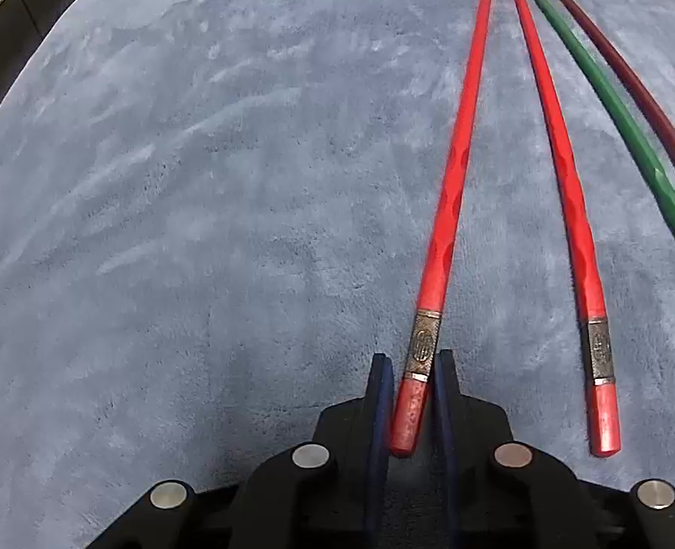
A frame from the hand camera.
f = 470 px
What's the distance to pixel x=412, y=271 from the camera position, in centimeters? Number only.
13.9
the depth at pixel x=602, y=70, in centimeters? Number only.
16.6
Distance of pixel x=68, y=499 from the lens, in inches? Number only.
4.8
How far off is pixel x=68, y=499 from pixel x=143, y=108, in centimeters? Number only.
15.8
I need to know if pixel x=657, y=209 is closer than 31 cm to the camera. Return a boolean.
True
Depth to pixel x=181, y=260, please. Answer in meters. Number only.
0.151
